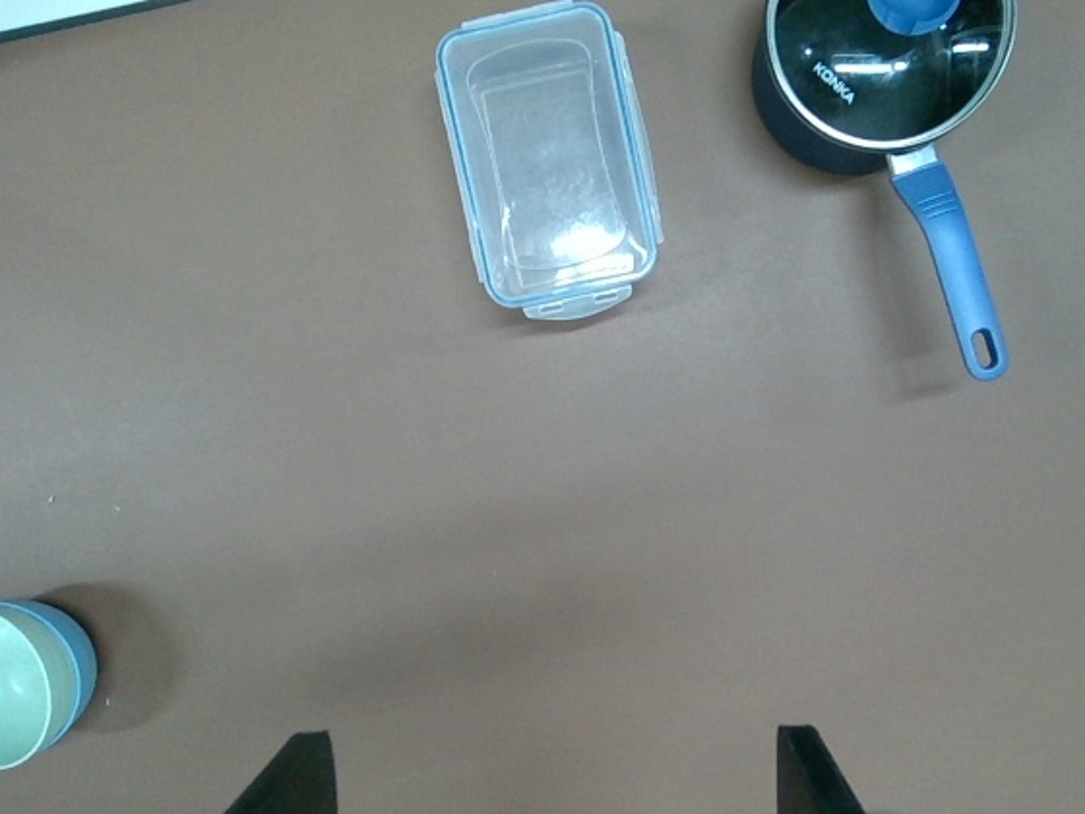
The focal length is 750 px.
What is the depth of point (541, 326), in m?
0.62
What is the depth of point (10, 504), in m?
0.65
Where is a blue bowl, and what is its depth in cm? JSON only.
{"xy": [88, 667], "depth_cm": 62.3}
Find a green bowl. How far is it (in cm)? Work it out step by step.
Pixel: (6, 685)
Opposite edges: (31, 615), (31, 756)
Apparent span = 756 - 615 = 141 px
Actual span ≈ 11.1 cm
Depth = focal length * actual span / apparent span = 750 * 11.1 / 141 = 59.0 cm
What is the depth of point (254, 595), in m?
0.65
